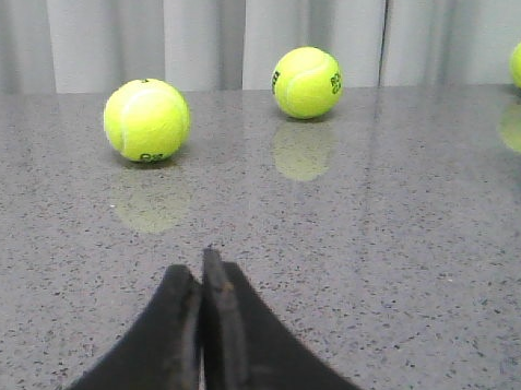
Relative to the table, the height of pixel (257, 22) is 77 millimetres.
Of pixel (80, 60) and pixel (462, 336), pixel (462, 336) is lower.
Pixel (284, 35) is 59 millimetres above the table.
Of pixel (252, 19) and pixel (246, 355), pixel (246, 355) is higher.
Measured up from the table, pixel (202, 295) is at 92 millimetres.
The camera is 160 millimetres above the table.
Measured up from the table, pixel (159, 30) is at 73 millimetres.
